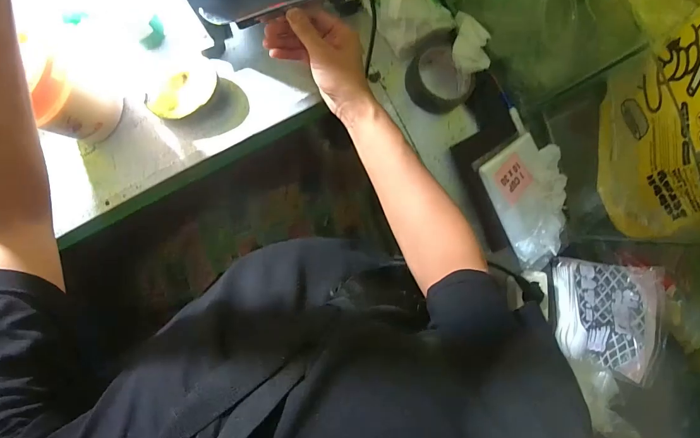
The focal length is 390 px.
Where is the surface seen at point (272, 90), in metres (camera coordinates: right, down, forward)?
(-0.111, -0.189, 0.545)

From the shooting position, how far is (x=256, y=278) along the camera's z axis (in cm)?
39.5

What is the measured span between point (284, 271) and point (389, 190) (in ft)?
0.487

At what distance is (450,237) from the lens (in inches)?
16.30

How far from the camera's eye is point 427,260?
42.9 centimetres

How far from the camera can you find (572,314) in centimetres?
54.2

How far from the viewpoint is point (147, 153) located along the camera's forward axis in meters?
0.526

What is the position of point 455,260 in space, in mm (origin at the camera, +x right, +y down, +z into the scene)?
(115, 46, 413)

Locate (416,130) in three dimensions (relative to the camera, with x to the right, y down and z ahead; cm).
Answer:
(9.8, -12.6, 55.2)

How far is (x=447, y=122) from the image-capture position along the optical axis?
1.822 feet

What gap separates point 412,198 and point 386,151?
5.9cm

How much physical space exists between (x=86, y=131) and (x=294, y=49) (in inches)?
12.83

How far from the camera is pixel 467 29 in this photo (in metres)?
0.496

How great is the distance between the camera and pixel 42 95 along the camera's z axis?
0.327 m

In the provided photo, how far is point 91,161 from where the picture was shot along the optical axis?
0.521 metres
